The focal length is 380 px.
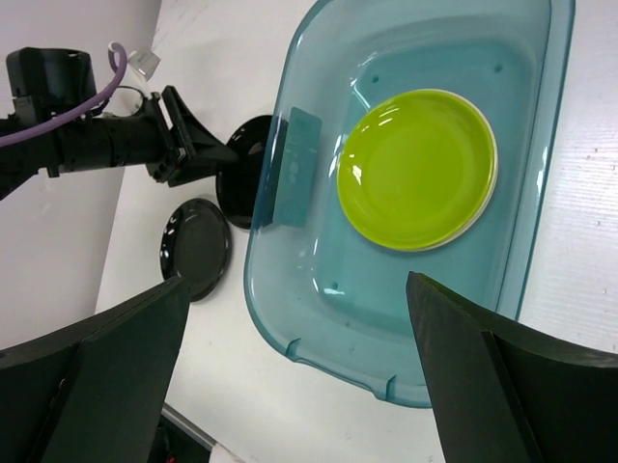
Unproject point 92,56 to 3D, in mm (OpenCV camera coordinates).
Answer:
(-398, -324, 687)

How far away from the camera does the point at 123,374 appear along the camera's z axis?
0.319 feet

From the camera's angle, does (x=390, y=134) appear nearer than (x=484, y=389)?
No

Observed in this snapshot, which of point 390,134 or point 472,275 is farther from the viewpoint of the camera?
point 390,134

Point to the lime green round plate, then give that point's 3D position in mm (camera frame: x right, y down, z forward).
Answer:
[415,170], at (100, -61, 362)

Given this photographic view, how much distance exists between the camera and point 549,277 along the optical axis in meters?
0.306

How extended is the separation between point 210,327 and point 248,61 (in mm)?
383

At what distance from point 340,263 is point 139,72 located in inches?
13.00

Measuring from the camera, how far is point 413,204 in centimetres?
35.7

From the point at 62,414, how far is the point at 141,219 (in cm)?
63.6

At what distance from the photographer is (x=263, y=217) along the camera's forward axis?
38.6 centimetres

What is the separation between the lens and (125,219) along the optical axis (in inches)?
27.14

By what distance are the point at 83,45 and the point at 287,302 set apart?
0.620m

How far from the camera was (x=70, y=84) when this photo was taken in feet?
1.188

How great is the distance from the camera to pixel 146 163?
17.46 inches

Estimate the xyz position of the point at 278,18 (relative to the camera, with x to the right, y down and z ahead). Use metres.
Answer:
(-0.045, -0.298, 0.524)

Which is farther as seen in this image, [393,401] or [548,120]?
[393,401]

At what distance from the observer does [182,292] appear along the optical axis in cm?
14.2
